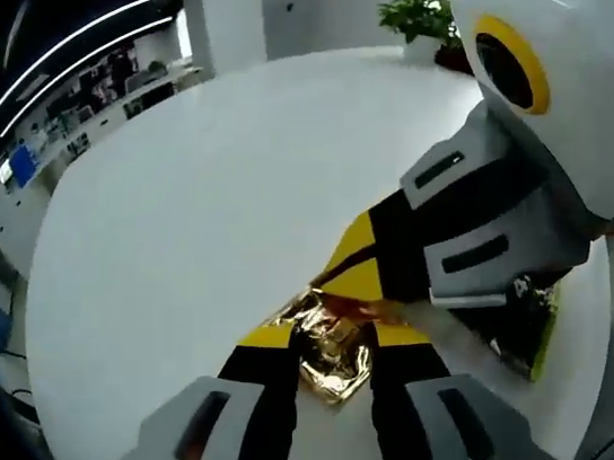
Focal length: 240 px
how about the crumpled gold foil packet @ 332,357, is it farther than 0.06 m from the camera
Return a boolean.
true
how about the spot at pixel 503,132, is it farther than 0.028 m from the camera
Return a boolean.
true
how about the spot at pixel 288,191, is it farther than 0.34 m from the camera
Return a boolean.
false
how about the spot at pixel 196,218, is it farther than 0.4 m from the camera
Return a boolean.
false
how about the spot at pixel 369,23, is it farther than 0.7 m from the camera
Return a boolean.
true
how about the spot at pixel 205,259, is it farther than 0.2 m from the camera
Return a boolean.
false
